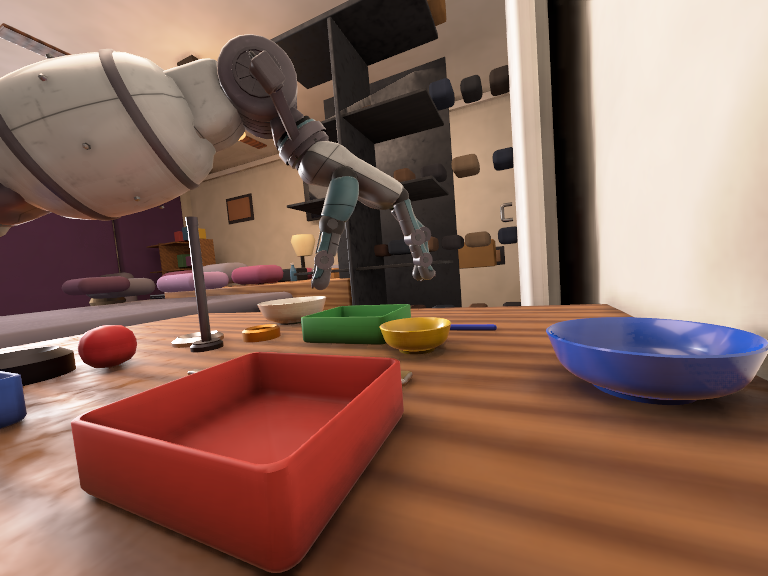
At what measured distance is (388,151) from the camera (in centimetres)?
203.1

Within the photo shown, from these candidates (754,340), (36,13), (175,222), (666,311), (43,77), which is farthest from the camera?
(175,222)

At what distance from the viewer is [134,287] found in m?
2.653

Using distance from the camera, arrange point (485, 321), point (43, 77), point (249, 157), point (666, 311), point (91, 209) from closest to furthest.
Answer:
point (43, 77) < point (91, 209) < point (666, 311) < point (485, 321) < point (249, 157)

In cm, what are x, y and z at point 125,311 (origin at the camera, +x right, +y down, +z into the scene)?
(-144.0, 13.1, 165.7)

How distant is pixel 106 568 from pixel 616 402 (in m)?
0.315

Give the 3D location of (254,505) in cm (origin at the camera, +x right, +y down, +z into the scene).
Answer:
(-5.0, 8.4, 11.5)

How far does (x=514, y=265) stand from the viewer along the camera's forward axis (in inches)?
124.05

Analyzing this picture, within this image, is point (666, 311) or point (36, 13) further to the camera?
point (36, 13)

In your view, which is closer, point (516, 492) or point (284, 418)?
point (516, 492)

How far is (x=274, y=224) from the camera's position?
4.364 m

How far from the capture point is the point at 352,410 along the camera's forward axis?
0.161 meters

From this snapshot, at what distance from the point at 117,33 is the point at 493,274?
361.8 centimetres

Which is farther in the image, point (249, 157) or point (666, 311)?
point (249, 157)

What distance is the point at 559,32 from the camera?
1.008 metres

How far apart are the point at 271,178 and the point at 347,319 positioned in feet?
14.613

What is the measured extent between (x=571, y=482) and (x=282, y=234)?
14.901 ft

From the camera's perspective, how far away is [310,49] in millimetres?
1662

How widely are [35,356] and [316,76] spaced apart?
2.063 metres

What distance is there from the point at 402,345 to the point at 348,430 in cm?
23.0

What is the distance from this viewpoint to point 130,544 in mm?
137

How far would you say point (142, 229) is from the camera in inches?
168.51

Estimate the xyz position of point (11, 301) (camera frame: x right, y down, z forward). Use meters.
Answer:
(-3.919, 0.142, 3.131)
